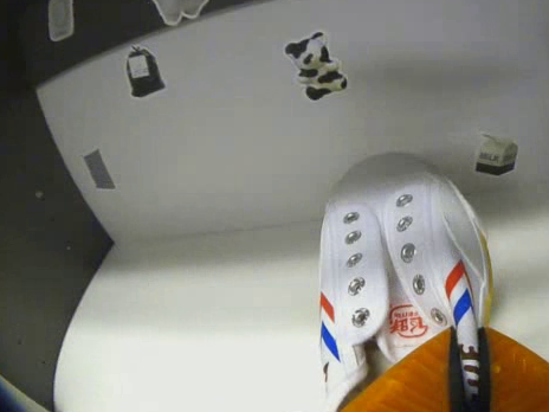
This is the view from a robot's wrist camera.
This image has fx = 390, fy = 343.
Tell me how far into the scene the white shoe near x=396, y=252 sits, measured from the camera. A rough figure will do. -> 162 mm
How far into the scene is the spot at x=524, y=147, counting from the camera? A rough figure will do. -> 284 mm
What distance separates the spot at x=211, y=29 from the camera? A rough figure will do. -> 288 mm
Identify whichever of the spot at x=316, y=319 and the spot at x=415, y=143 lies farther from the camera. -> the spot at x=415, y=143
What's the z-distance of the spot at x=496, y=182 from the camera? A rough figure will do. -> 310 mm
Checking: how far is the spot at x=501, y=63 from my camera right now? A rough figure will do. -> 243 mm
Distance between the spot at x=316, y=319 and the white shoe near x=396, y=252 please
A rough figure will do. -> 128 mm
